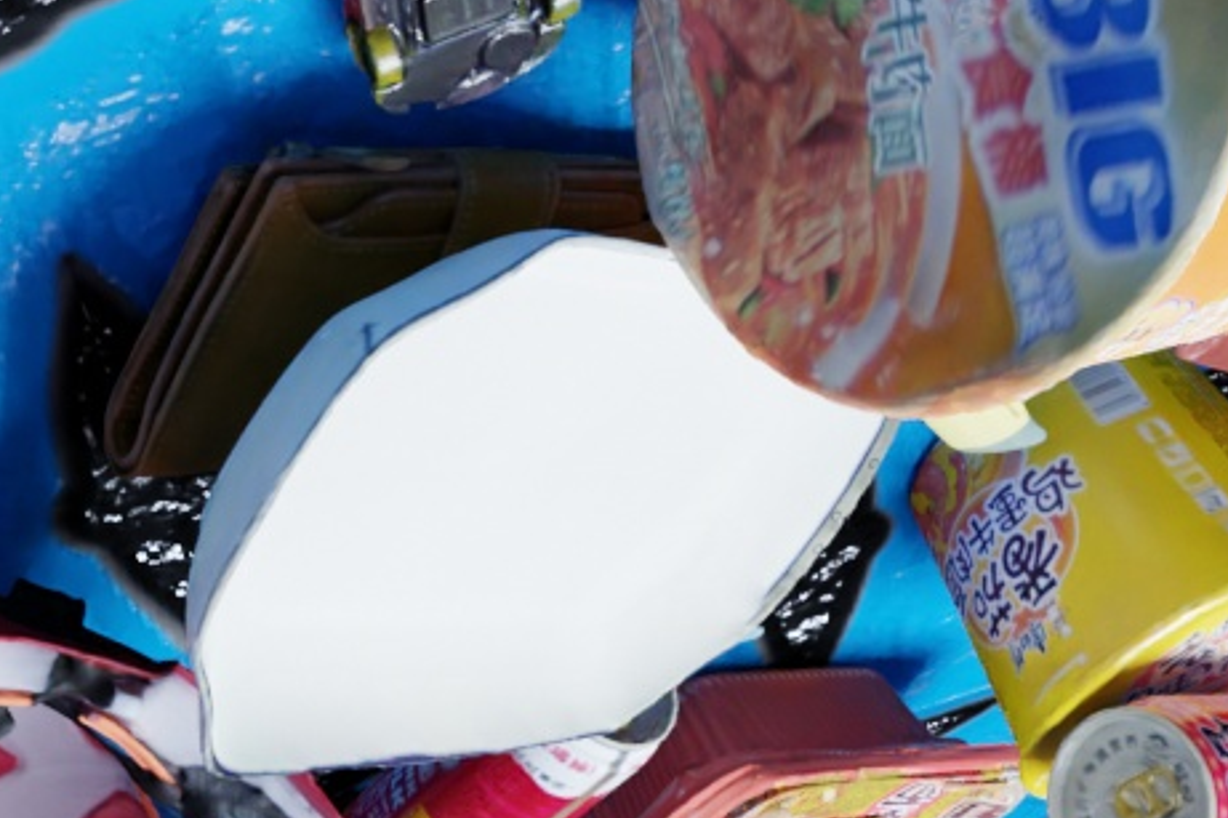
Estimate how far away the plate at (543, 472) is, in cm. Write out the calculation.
Edges: (209, 494), (863, 494)
Real size ~ 16.8 cm
Size in the image = 863 - 209 = 654 px
Focal length ~ 2440 px
Depth = focal length * real size / size in the image = 2440 * 16.8 / 654 = 62.7 cm
